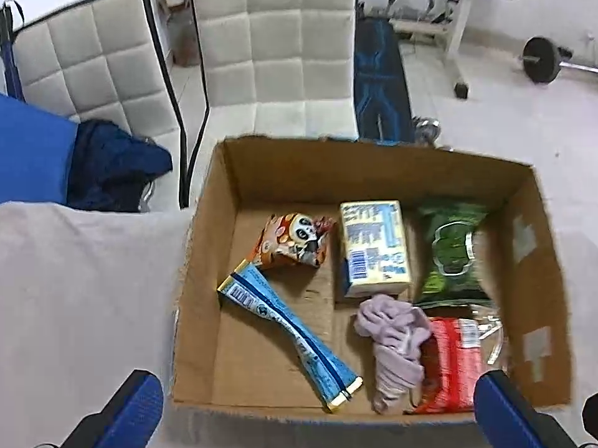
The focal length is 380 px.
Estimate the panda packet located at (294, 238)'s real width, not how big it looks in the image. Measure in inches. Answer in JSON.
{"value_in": 1.9}
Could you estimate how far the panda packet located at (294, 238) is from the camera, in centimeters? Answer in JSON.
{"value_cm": 35.7}
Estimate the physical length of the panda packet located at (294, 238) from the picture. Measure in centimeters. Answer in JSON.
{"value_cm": 7.0}
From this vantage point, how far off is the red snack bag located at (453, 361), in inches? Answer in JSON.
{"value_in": 12.9}
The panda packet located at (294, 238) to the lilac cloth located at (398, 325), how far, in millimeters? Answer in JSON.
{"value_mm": 125}
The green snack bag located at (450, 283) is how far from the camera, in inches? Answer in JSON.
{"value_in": 14.1}
